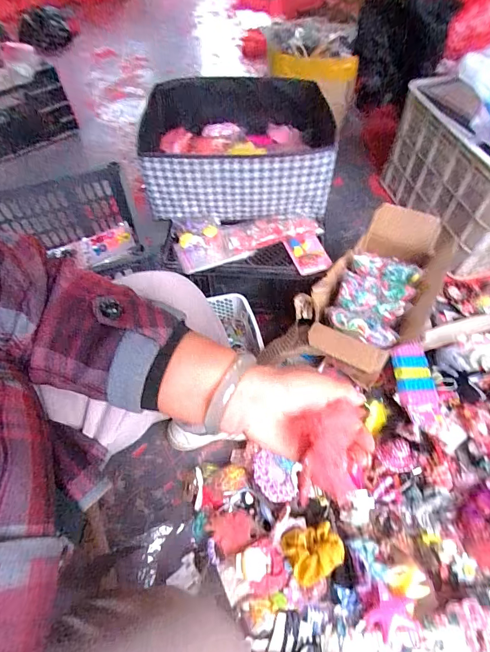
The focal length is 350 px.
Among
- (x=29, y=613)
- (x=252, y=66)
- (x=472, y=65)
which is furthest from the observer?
(x=252, y=66)

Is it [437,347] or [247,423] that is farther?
[437,347]

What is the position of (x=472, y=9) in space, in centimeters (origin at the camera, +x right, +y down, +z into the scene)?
(70.7, -98.5, 110.0)

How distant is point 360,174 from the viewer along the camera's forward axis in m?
1.213

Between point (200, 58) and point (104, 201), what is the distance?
1646 millimetres

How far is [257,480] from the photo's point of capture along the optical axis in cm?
64.7

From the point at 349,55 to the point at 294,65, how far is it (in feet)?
0.605

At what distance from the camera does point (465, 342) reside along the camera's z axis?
0.788m

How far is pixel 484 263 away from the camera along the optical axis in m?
0.952

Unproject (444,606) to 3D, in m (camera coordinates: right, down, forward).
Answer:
(0.320, 0.450, 0.566)

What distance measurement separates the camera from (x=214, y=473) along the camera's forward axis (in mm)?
707

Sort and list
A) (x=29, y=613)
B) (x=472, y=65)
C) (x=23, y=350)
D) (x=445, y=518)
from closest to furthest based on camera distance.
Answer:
(x=29, y=613), (x=23, y=350), (x=445, y=518), (x=472, y=65)

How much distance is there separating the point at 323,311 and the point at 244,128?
0.604 metres

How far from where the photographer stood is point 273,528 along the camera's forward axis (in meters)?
0.604

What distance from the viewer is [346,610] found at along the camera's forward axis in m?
0.576

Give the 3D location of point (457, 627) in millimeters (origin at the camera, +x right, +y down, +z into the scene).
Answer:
(328, 466, 546)

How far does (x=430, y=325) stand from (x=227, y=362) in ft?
2.509

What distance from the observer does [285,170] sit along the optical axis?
72.0cm

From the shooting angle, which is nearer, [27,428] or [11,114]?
[27,428]

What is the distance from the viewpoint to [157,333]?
0.935ft

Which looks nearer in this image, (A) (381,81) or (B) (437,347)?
(B) (437,347)

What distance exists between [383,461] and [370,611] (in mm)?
241

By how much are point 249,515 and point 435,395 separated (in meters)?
0.459
